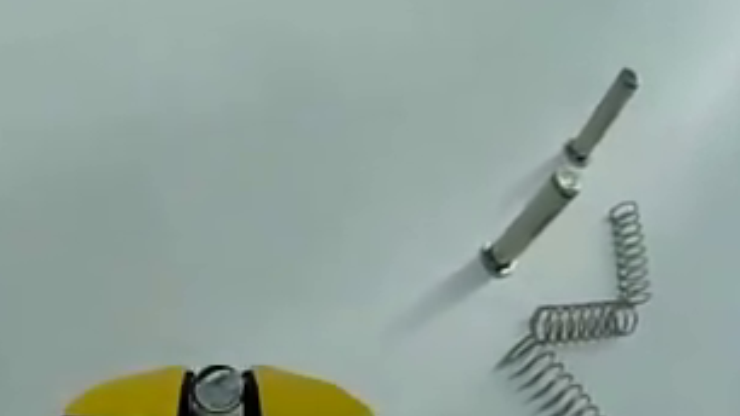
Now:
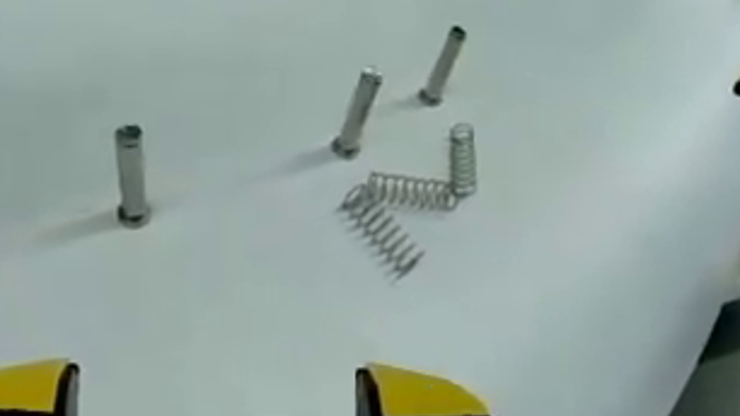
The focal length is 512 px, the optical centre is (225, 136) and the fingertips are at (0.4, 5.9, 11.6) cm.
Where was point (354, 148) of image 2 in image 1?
[509, 262]
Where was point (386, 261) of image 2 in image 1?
out of view
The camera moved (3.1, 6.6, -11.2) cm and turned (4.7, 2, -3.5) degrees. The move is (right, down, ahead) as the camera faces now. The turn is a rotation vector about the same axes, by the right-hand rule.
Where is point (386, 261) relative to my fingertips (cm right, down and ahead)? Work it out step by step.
Same point in image 1: out of view, so can't triangulate
Depth ≈ 24.3 cm
Right of the camera ≈ 8.1 cm
Down from the camera ≈ 6.3 cm
Offset = (right, down, depth) - fingertips = (8.1, 6.3, 24.3) - (0.4, 5.9, 11.6) = (7.7, 0.4, 12.7) cm
If I closed now, would that point be between the fingertips? no
